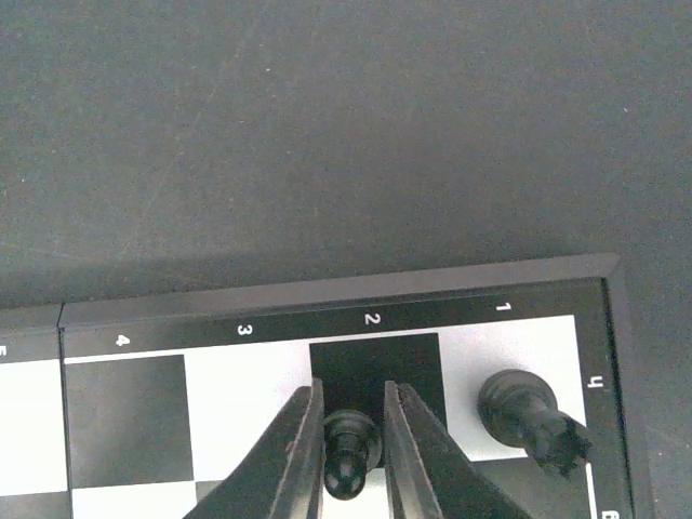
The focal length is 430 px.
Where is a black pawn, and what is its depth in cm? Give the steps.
Pixel: (520, 413)
Edges: (489, 379), (577, 467)
Span in pixels = sqrt((577 - 489)^2 + (467 - 379)^2) = 124 px
Real span: about 2.7 cm
Distance from the camera = focal length * real span / span in pixels = 430 * 2.7 / 124 = 9.4 cm
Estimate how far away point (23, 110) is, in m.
0.126
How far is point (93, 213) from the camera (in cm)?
12.4
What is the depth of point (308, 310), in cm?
10.4
